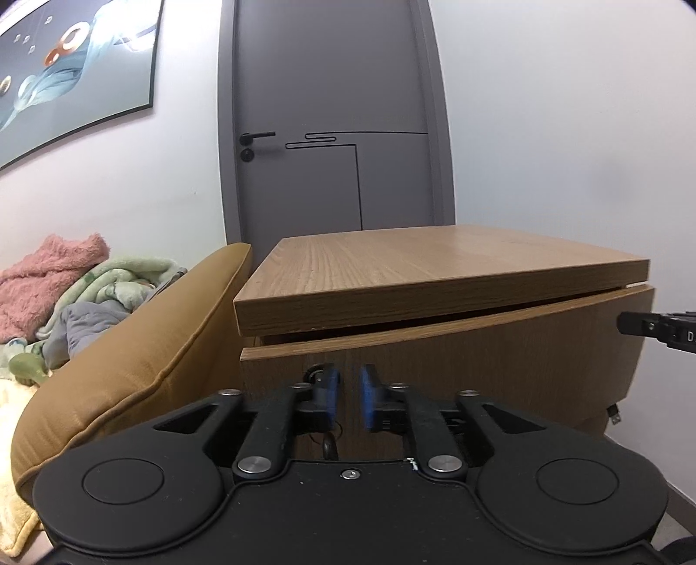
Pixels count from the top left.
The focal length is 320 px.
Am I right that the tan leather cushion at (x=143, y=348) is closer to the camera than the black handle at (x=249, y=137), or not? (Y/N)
Y
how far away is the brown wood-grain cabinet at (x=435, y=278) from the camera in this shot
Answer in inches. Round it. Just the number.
8
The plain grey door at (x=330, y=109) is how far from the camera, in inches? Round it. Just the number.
45
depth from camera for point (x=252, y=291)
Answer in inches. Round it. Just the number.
8
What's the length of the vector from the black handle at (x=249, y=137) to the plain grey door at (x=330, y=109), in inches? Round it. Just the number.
13
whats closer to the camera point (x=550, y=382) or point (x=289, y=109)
point (x=550, y=382)
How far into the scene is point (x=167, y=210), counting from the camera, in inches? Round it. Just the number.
41
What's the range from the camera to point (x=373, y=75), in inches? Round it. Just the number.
45
